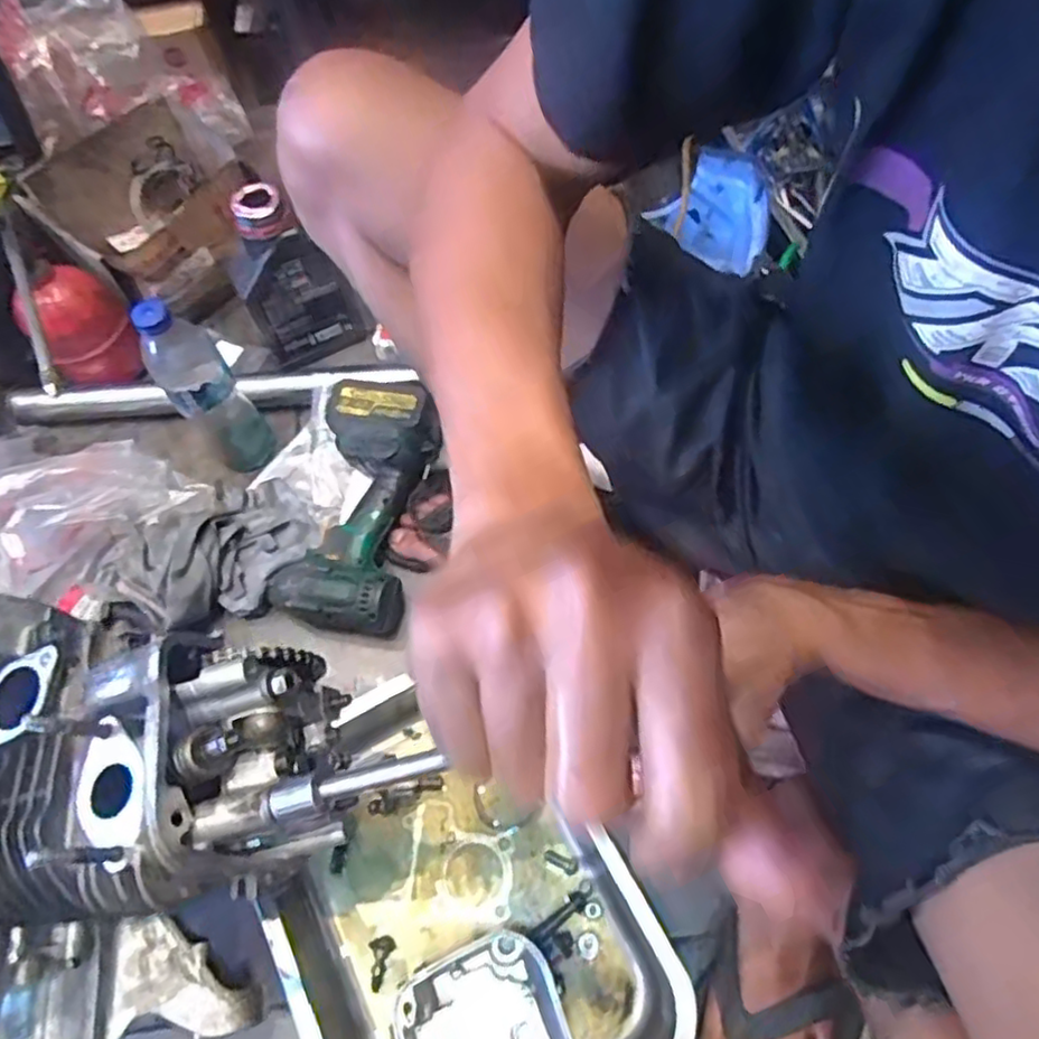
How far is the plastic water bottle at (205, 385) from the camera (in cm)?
70.2
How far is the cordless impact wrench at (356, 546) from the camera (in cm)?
69.9
